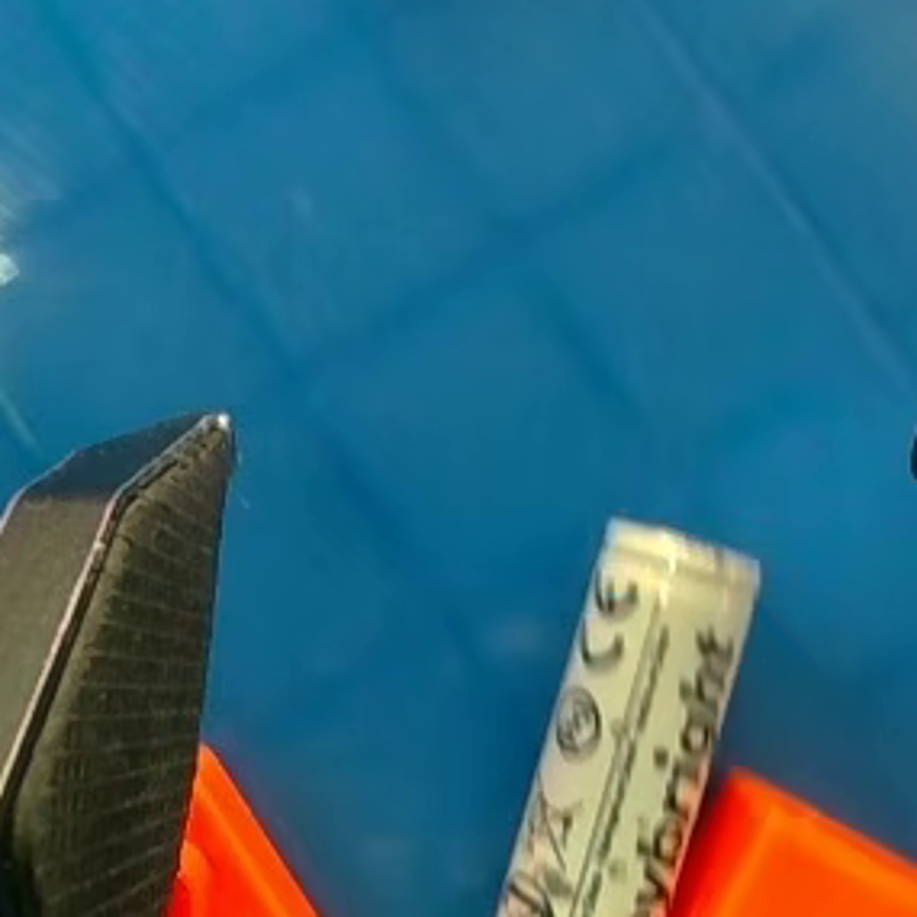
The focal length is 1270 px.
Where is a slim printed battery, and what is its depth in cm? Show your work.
Location: (616, 854)
Edges: (530, 797), (685, 841)
Size in the image = √((685 - 530)² + (841 - 797)²) = 161 px
True size ≈ 1.4 cm
Depth = focal length · true size / size in the image = 1270 · 1.4 / 161 = 11.0 cm
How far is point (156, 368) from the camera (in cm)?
13.0
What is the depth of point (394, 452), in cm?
12.9
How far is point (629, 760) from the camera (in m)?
0.112
